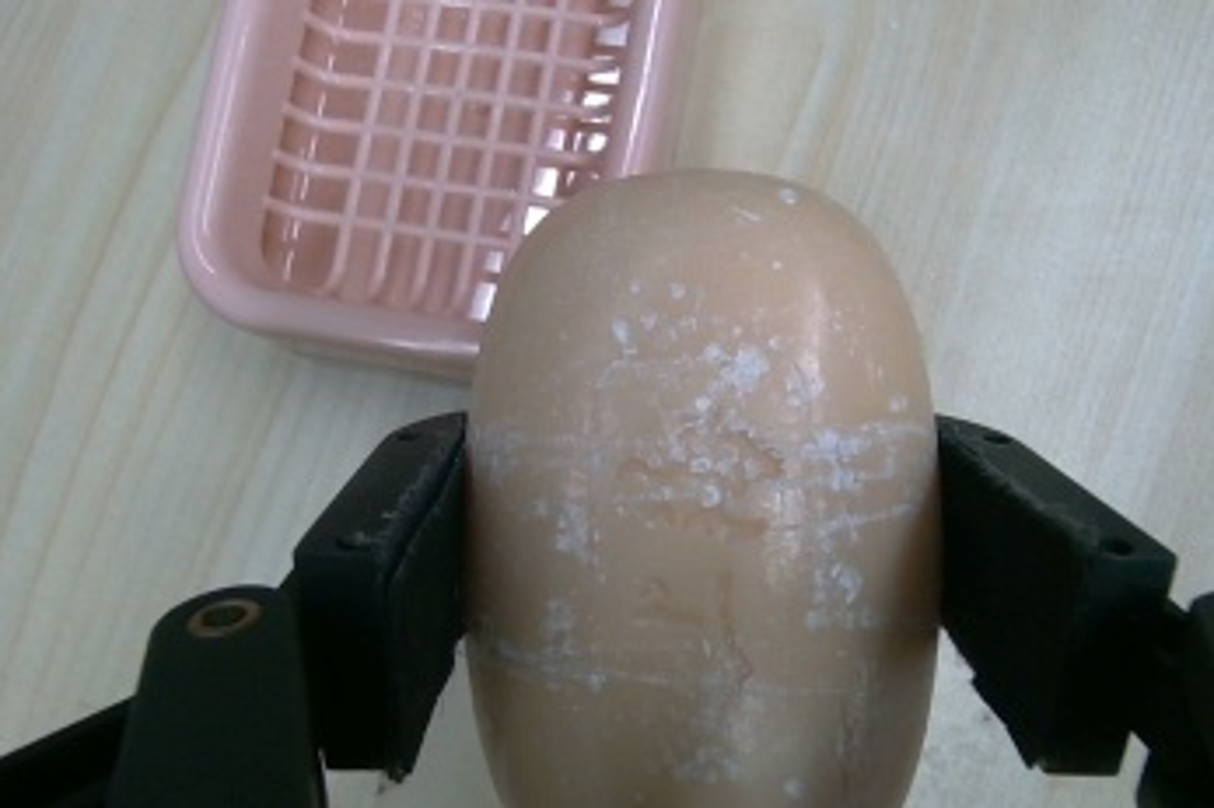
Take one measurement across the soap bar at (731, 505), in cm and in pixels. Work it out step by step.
Real size ≈ 5.1 cm
Opposite edges: (470, 505), (935, 505)
Size in the image = 935 - 470 = 465 px
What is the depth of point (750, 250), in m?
0.08
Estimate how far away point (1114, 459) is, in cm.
15.5
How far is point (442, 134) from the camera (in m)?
0.16
